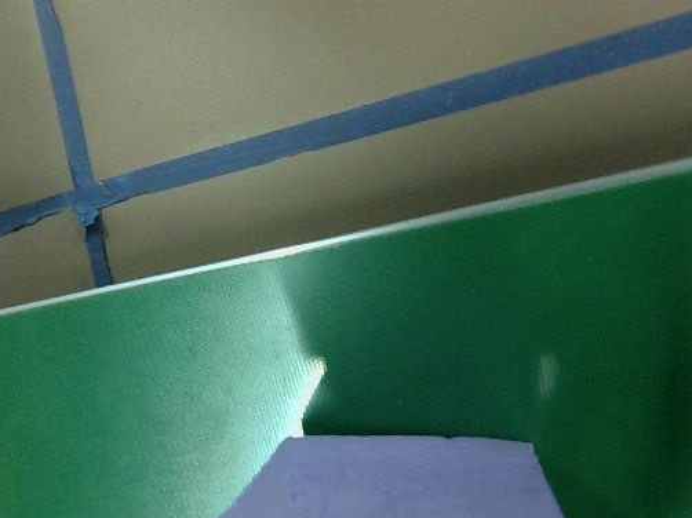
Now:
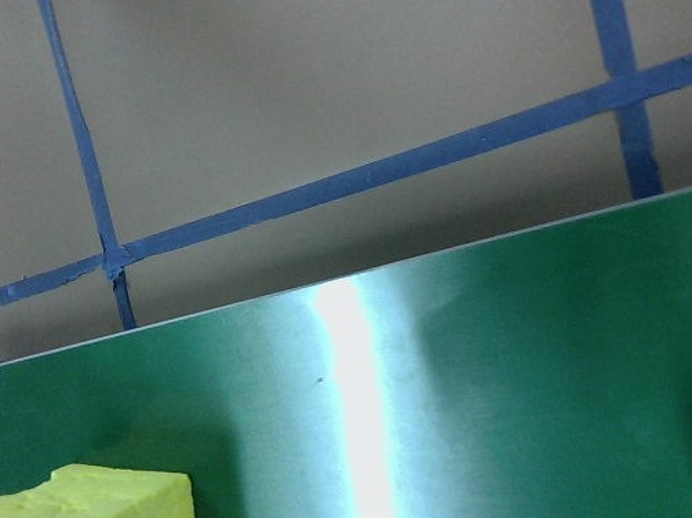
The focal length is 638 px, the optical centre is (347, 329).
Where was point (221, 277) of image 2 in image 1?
[235, 226]
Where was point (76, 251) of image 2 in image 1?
[35, 187]
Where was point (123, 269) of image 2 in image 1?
[100, 212]
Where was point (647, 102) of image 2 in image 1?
out of view
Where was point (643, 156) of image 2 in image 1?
out of view
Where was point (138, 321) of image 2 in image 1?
[117, 281]
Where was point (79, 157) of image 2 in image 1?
[45, 63]
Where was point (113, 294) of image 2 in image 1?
[85, 243]
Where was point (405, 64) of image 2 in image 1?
out of view
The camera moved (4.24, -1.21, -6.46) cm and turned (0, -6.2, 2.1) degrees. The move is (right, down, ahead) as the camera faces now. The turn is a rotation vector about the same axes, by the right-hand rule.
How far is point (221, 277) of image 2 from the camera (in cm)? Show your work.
In image 1: (235, 226)
Lens distortion: small
With the camera's turn undone = (235, 226) rotated by (0, 6.2, -2.1) degrees = (301, 230)
Shift in x = 301 - 221 = 80 px
Pixels from centre = 301 - 347 = -46 px
Depth = (focal length * move right - pixels from centre * move ahead) / shift = (638 * 4.24 - (-46) * (-6.46)) / 80 = (2705.12 - 297.16) / 80 = 2407.96 / 80 = 30.1 cm
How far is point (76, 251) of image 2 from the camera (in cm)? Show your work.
In image 1: (35, 187)
Lens distortion: small
With the camera's turn undone = (35, 187) rotated by (0, 6.2, -2.1) degrees = (112, 203)
Shift in y = 203 - 251 = -48 px
Pixels from centre = 203 - 329 = -126 px
Depth = (focal length * move down - pixels from centre * move ahead) / shift = (638 * (-1.21) - (-126) * (-6.46)) / (-48) = (-771.98 - 813.96) / (-48) = -1585.94 / (-48) = 33.0 cm
